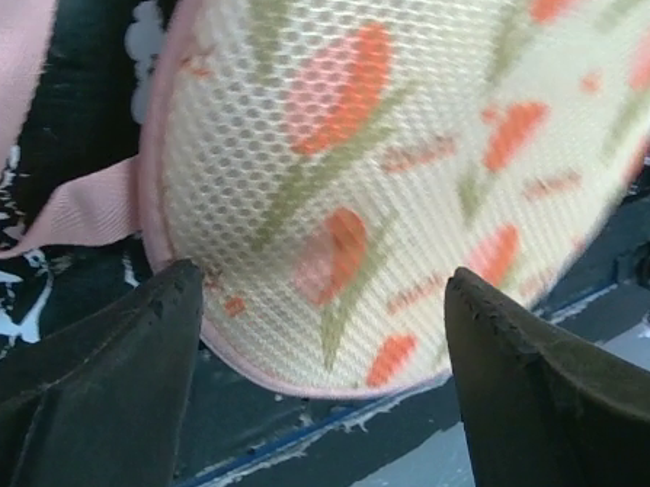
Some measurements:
Where would you grab the bag @ (438, 18), its right or left side, to pull it out toward the nearest side edge of the image? Return JSON. -> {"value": "right"}
Nudging the bag @ (438, 18) so it sits further from the image's vertical centre line means moving it which way, right or left? Return JSON. -> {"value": "right"}
